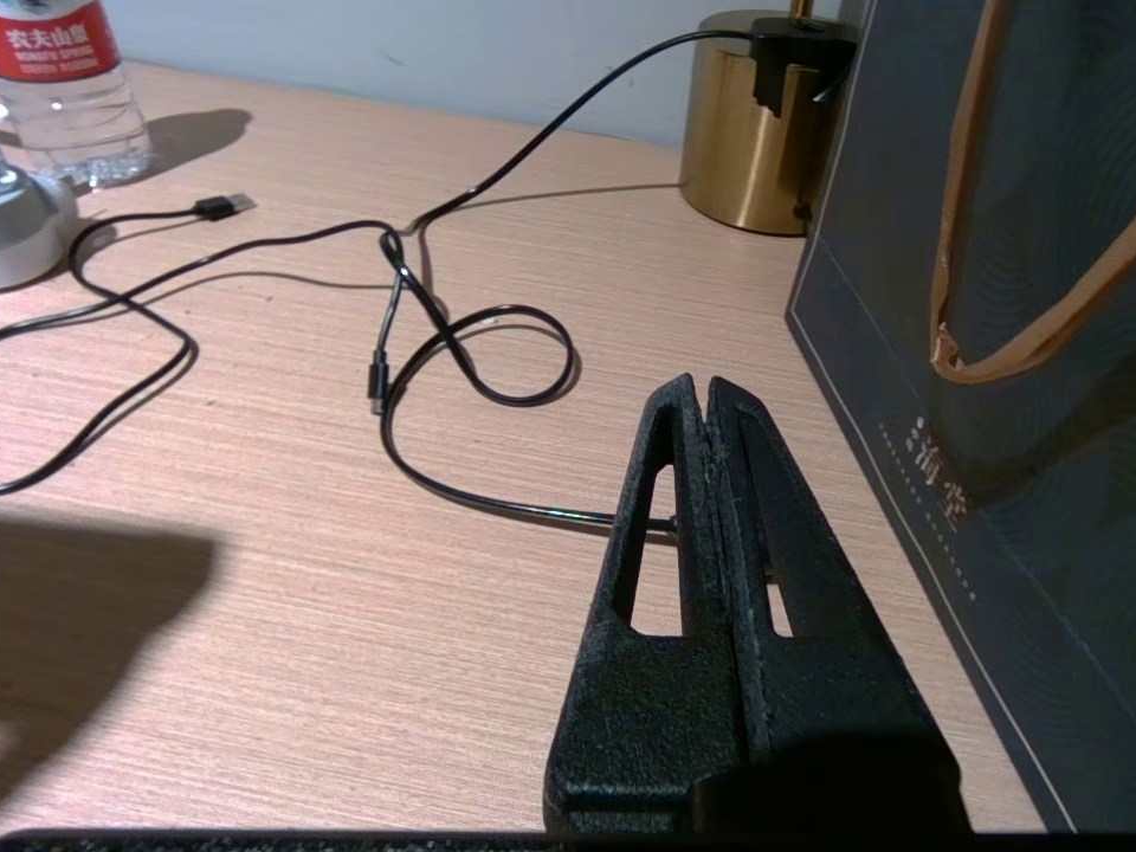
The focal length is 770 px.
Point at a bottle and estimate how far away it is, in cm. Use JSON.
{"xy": [44, 39], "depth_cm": 40.7}
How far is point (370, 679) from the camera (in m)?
0.26
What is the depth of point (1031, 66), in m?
0.23
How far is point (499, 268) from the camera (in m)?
0.45
